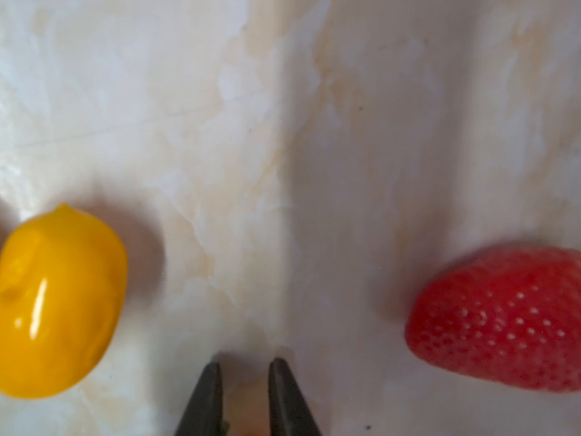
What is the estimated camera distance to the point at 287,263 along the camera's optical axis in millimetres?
92

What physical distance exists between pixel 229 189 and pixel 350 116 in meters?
0.036

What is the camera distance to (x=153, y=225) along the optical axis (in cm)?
7.6

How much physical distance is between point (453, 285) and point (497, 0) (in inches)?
2.79

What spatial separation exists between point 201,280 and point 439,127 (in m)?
0.076

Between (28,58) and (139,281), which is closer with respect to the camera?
(28,58)

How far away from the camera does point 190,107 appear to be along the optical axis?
0.070 metres

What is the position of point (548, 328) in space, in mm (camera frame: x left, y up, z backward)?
(-65, -26, -94)

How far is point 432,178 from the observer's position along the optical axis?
100 millimetres

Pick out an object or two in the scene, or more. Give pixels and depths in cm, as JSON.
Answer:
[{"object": "strawberry", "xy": [521, 319], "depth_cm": 9.4}]

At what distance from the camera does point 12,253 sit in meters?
0.056

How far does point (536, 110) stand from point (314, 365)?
98 millimetres

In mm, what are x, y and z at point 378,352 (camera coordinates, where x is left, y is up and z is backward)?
(-28, -42, -116)

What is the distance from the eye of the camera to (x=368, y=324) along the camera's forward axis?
0.361 ft

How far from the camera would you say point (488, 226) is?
0.371 feet

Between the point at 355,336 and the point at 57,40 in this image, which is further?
the point at 355,336

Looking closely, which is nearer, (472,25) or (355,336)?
(472,25)

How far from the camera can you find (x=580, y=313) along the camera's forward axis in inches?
3.73
